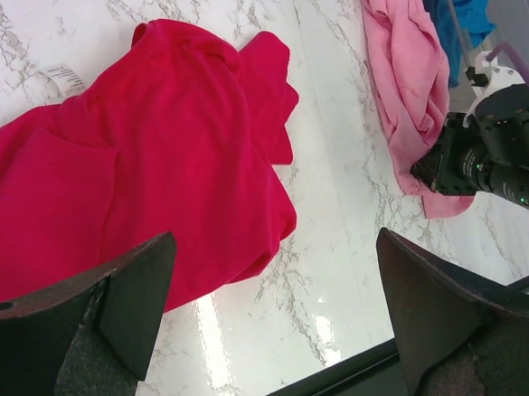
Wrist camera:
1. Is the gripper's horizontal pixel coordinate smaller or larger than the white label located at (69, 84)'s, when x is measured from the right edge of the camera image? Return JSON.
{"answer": "smaller"}
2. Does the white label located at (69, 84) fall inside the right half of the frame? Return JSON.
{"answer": "no"}
